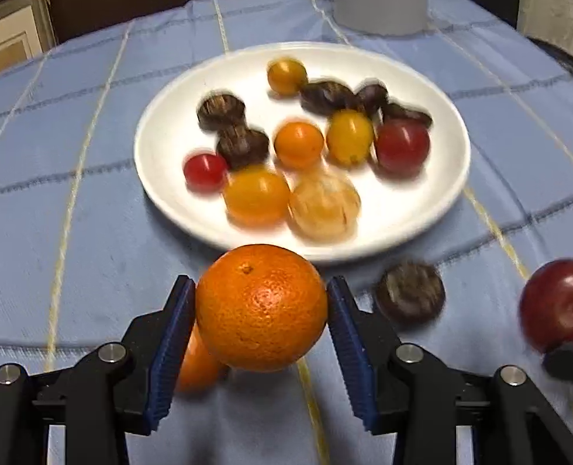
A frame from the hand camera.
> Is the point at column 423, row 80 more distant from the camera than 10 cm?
Yes
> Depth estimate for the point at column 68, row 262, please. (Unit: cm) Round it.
Approximately 23 cm
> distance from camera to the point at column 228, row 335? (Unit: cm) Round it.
Approximately 11 cm
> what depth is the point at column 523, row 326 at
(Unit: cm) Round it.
Approximately 11 cm
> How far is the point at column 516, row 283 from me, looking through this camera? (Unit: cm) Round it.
Approximately 20 cm
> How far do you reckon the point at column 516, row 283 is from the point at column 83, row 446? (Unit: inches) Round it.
Approximately 9 in
